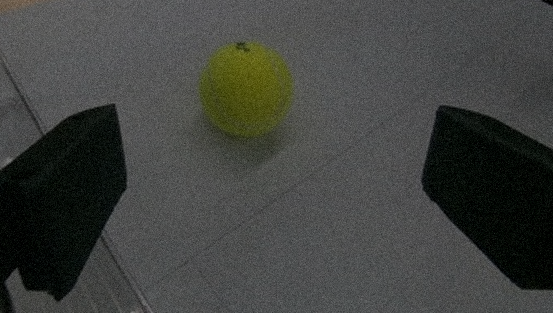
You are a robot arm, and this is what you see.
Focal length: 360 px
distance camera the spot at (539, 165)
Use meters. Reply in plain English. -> Around 0.069 m.
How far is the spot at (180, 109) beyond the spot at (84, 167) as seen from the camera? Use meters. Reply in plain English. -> Depth difference is 0.201 m.
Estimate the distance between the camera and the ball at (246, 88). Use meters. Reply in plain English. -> Somewhere near 0.225 m.
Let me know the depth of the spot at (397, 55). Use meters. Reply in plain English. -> Around 0.371 m.
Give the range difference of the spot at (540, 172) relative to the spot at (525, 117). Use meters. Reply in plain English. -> Around -0.278 m, I think.
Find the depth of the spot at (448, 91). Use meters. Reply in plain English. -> About 0.351 m from the camera.
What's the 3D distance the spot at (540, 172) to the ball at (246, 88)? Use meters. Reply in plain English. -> Estimated: 0.176 m.
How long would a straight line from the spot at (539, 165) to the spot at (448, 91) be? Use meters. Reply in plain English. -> Best guess: 0.310 m.
